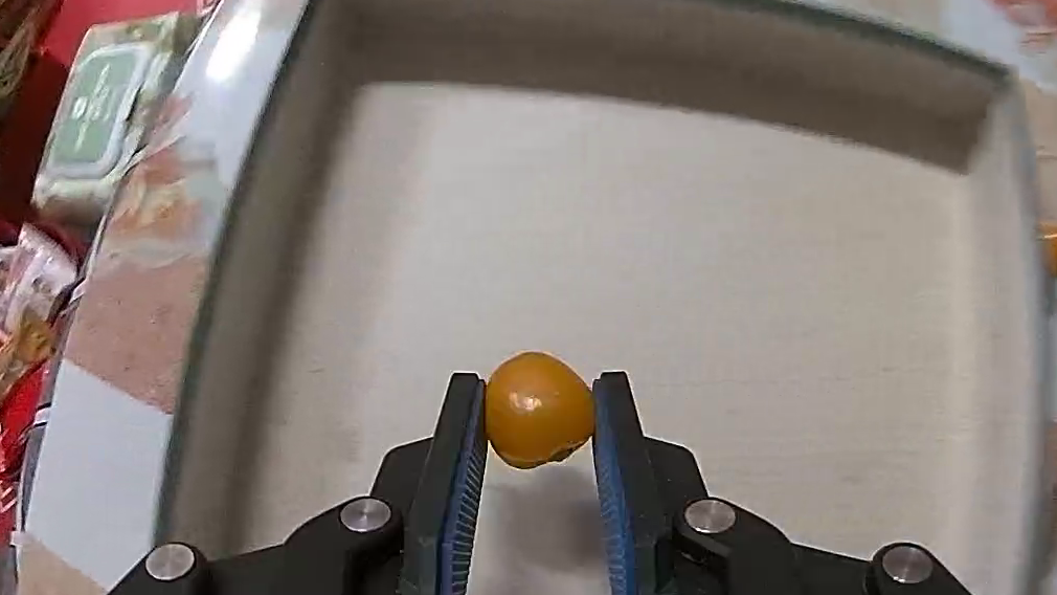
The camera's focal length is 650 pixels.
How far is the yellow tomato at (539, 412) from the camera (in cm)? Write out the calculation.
True span ~ 2.2 cm
Endpoints: (536, 350), (542, 467)
Span in pixels = sqrt((542 - 536)**2 + (467 - 350)**2) = 117 px
Distance = focal length * true span / span in pixels = 650 * 2.2 / 117 = 12.2 cm
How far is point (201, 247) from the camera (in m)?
0.17
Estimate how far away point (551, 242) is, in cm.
17.0
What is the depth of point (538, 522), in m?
0.14
